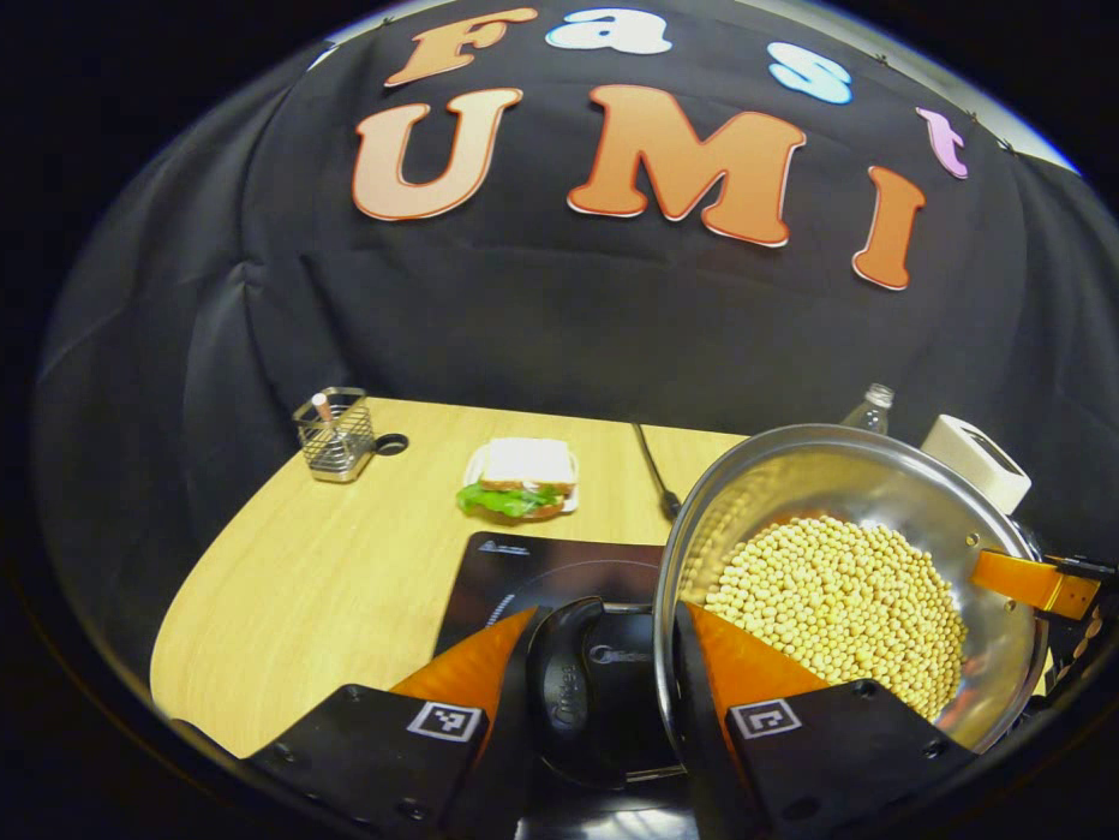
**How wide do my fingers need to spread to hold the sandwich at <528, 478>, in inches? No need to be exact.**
approximately 4 inches

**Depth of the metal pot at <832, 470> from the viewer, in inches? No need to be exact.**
approximately 8 inches

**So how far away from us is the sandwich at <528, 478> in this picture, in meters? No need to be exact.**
approximately 0.41 meters

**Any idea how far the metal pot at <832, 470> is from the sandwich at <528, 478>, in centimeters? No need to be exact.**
approximately 30 centimeters

